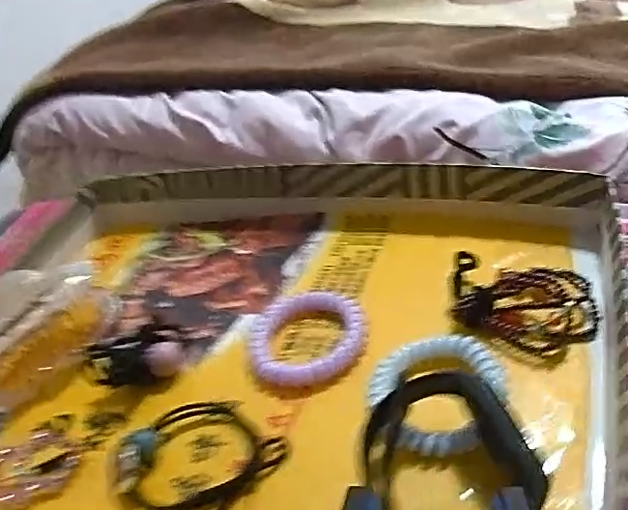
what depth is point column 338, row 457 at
around 8.0 in

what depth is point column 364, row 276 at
around 11.2 in

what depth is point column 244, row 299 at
around 11.4 in

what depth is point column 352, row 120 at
around 23.7 in

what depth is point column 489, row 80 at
around 23.7 in

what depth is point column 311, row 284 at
around 11.4 in

